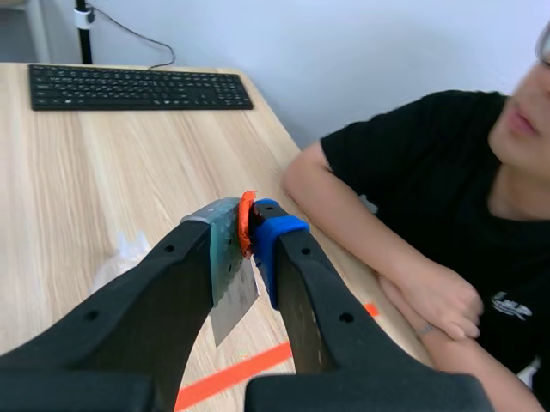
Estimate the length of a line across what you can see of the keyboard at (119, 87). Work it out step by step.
Physical span ≈ 40.2 cm
Edge pixels: (30, 87), (244, 87)
Span in pixels = 244 - 30 = 214 px
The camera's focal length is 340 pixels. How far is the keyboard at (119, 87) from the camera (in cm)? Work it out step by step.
Distance from the camera = focal length · physical span / span in pixels = 340 · 40.2 / 214 = 63.9 cm
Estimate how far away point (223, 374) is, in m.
0.390
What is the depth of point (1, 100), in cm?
54.8
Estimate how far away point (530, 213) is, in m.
0.419
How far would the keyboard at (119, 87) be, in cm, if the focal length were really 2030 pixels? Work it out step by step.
Distance from the camera = focal length · physical span / span in pixels = 2030 · 40.2 / 214 = 381.3 cm
